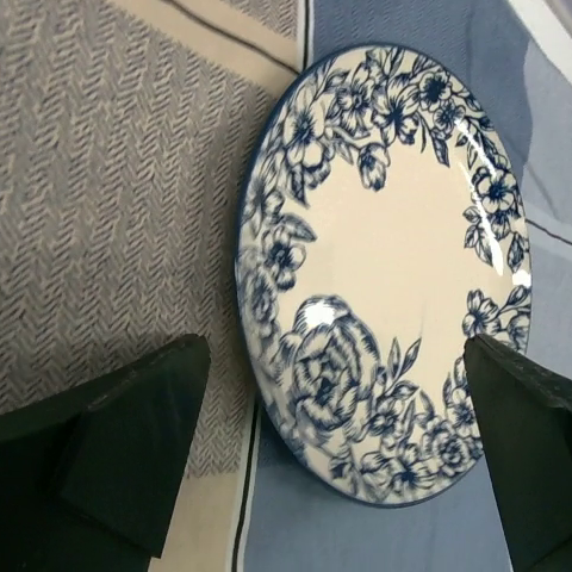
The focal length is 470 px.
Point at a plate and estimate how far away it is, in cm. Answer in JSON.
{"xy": [381, 253], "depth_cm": 22.3}
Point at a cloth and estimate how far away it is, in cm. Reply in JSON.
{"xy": [119, 112], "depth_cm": 14.1}
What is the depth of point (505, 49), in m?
0.324
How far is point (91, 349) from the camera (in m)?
0.135
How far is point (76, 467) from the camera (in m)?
0.081
